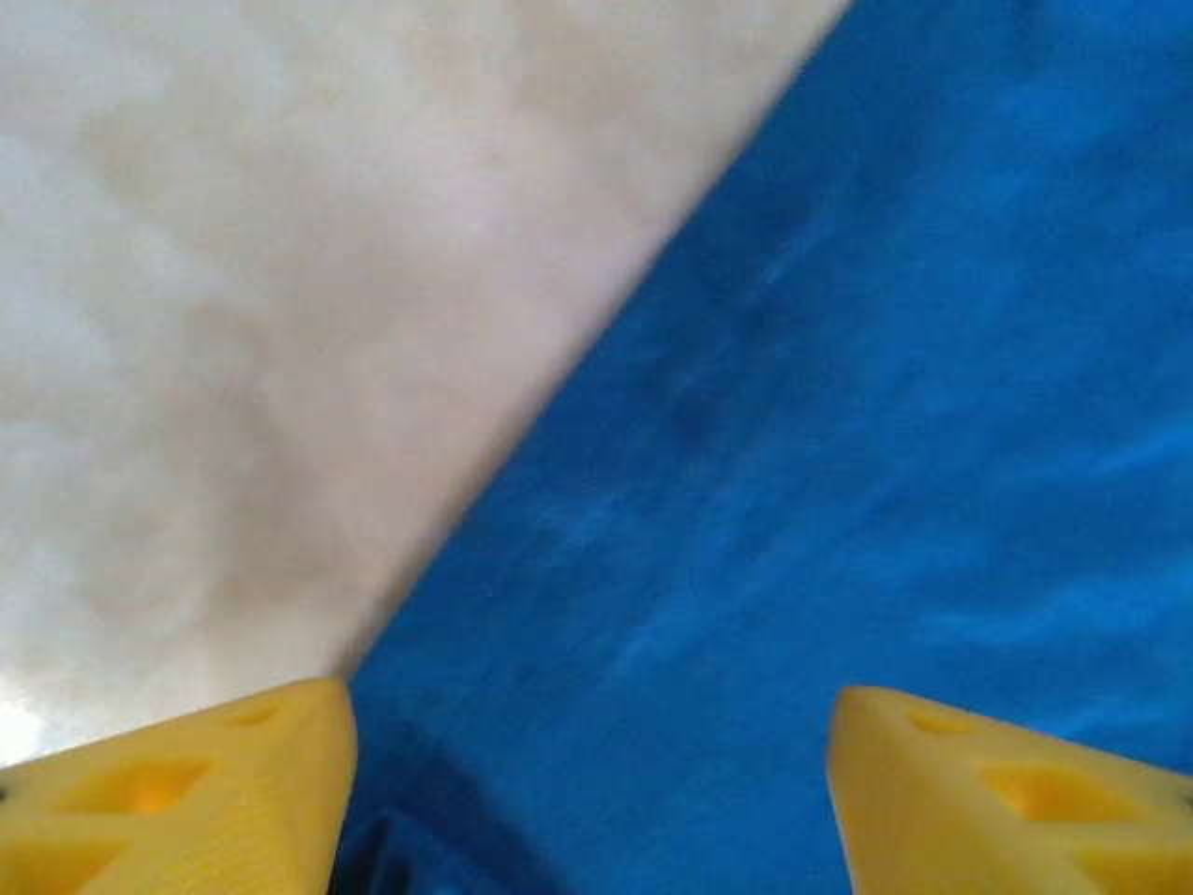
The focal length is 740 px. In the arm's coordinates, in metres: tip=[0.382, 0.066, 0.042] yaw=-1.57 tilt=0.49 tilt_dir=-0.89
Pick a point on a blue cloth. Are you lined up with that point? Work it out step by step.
Blue cloth: at (871, 442)
Spot straight below the gripper: (525, 640)
Offset right in the picture ≈ 0.066 m
Offset up in the picture ≈ 0.030 m
Picture right, in the arm's axes = (cos(yaw), sin(yaw)) = (cos(-1.57), sin(-1.57)) = (0.001, -1.000)
Picture up, in the arm's axes = (-sin(yaw), cos(yaw)) = (1.000, 0.001)
Move = offset right * picture right + offset up * picture up = 0.066 * (0.001, -1.000) + 0.030 * (1.000, 0.001) = (0.030, -0.066) m
New position = tip + move = (0.382, 0.066) + (0.030, -0.066) = (0.412, 0.000) m
Distance to move = sqrt(0.030^2 + (-0.066)^2) = 0.072 m
Lined up (within 0.02 m)? 0.072 >= 0.02, so no
